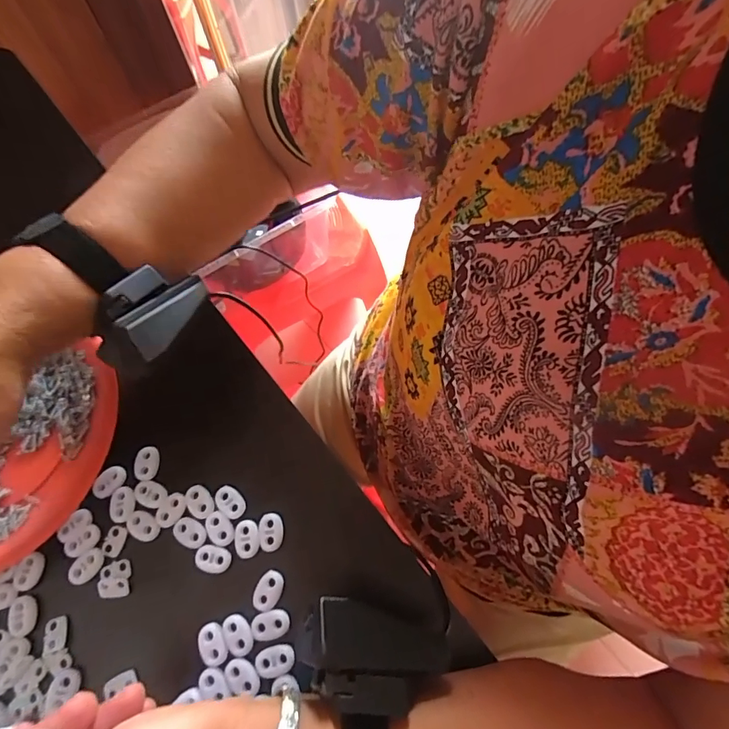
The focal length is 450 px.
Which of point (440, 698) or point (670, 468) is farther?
point (440, 698)

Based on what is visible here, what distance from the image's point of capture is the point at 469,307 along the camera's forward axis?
0.231m

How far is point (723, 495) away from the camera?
16.3cm

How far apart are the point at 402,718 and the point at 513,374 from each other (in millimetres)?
165

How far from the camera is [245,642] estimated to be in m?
0.270

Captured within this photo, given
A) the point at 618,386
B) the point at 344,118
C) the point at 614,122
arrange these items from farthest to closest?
1. the point at 344,118
2. the point at 618,386
3. the point at 614,122

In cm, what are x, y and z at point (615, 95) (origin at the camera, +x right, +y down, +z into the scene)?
(9.0, -9.6, 16.2)

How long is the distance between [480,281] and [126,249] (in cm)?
19.2

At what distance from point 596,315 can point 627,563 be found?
11.2 centimetres

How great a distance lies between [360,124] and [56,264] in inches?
6.83

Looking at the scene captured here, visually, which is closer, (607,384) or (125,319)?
(607,384)

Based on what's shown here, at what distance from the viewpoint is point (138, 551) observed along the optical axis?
0.963 ft

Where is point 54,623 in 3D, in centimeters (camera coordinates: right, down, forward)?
(-19.1, 16.0, 27.9)

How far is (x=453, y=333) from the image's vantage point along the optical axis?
238 millimetres

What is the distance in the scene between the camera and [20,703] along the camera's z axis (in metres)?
0.264

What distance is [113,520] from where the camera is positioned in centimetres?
29.9

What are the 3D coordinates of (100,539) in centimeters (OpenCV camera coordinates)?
(-17.3, 11.5, 29.5)

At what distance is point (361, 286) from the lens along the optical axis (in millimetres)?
765

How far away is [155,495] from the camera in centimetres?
30.3

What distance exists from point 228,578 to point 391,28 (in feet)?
1.030

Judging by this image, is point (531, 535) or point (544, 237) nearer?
point (544, 237)

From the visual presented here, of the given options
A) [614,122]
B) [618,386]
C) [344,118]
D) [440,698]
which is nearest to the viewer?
[614,122]
